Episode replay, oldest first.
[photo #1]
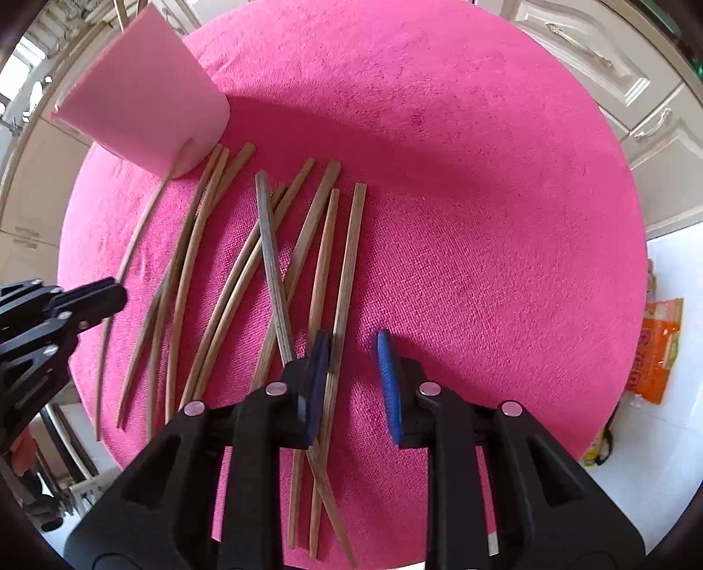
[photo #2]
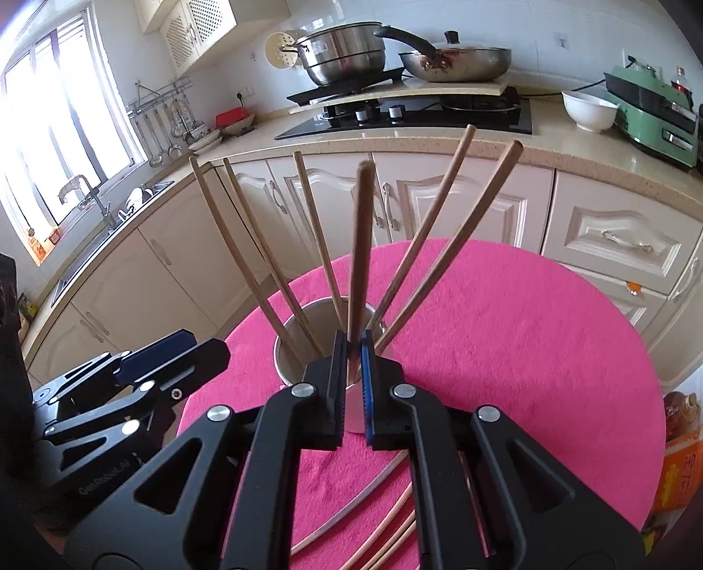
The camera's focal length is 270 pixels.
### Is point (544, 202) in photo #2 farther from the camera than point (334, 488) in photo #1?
Yes.

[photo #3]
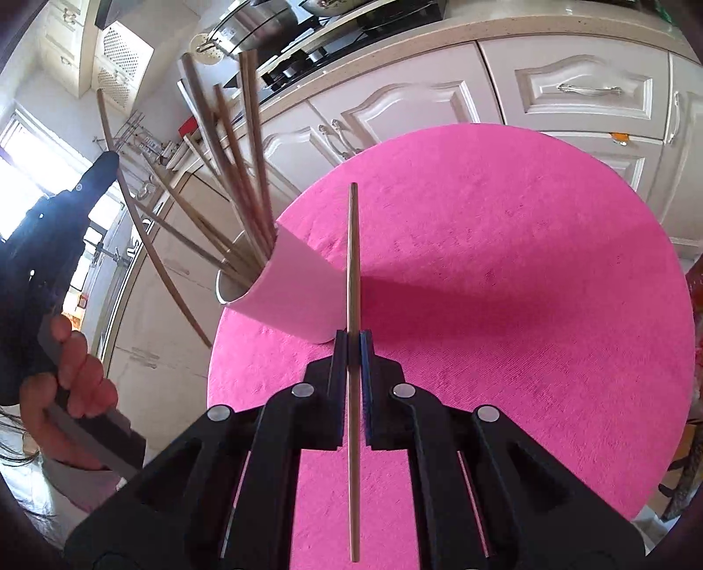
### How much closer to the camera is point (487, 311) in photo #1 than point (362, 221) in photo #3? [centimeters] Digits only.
18.6

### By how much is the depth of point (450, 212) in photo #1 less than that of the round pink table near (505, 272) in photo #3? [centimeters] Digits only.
6.2

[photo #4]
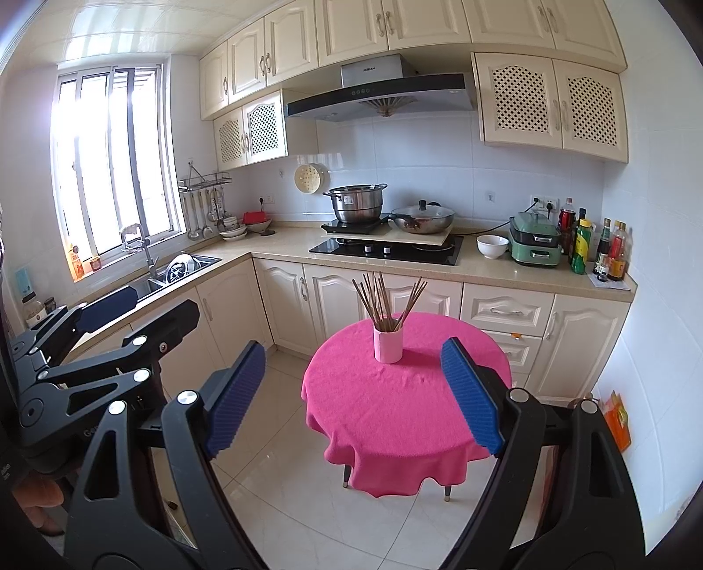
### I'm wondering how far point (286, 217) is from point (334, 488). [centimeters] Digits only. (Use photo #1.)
15.5

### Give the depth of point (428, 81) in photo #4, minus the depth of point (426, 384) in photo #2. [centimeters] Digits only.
60.5

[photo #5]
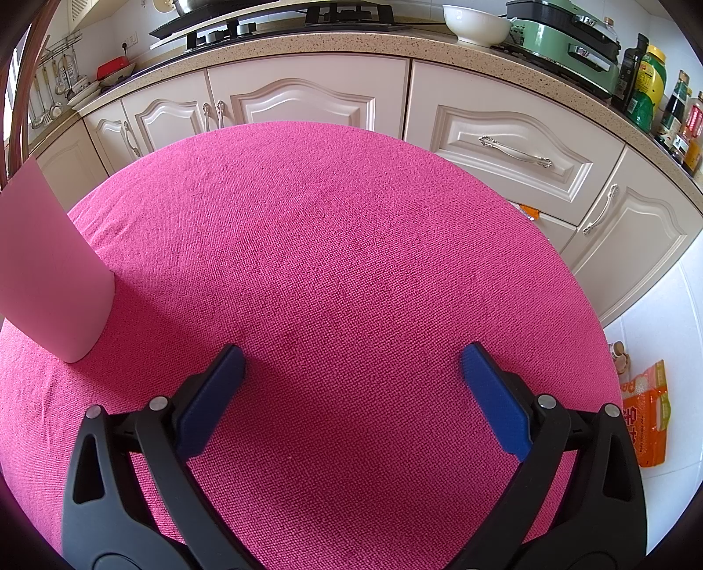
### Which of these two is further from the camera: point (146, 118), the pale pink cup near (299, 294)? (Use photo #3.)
point (146, 118)

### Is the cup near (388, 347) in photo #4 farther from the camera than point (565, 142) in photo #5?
Yes.

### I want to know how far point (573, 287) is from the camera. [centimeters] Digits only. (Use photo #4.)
79.9

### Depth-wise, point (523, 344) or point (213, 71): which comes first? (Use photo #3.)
point (523, 344)

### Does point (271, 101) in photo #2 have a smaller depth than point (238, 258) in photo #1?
No.

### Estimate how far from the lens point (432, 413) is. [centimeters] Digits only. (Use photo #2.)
6.8

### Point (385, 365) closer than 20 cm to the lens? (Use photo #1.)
Yes.

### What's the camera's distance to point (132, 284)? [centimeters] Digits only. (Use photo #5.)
13.0

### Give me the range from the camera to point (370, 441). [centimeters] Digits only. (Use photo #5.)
9.0

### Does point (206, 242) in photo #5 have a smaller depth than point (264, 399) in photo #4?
Yes.

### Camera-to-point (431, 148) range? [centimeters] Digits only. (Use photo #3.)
29.9

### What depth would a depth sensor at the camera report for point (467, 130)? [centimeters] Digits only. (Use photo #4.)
124.8

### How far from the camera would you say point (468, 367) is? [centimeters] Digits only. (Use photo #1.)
11.7

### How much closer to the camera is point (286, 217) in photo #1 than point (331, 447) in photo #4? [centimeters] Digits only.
38.0

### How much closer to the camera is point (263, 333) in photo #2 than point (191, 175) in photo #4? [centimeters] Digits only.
129.2

